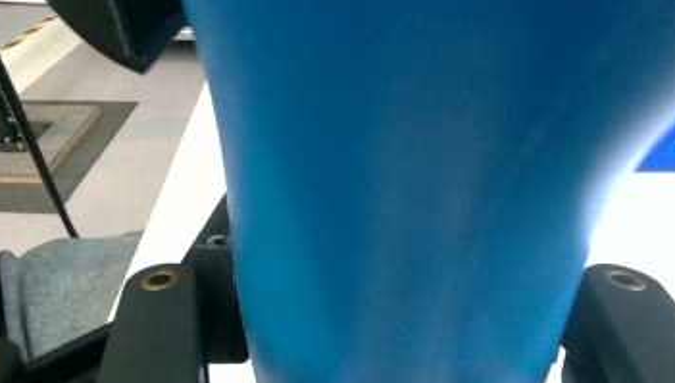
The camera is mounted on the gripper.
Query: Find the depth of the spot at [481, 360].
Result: The depth at the spot at [481, 360] is 0.065 metres.
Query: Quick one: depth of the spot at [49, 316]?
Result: The spot at [49, 316] appears at a camera distance of 0.289 metres.
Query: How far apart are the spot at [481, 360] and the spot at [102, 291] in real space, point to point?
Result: Measured point to point, the spot at [481, 360] and the spot at [102, 291] are 0.314 metres apart.
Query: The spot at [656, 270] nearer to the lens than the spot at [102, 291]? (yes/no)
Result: Yes.
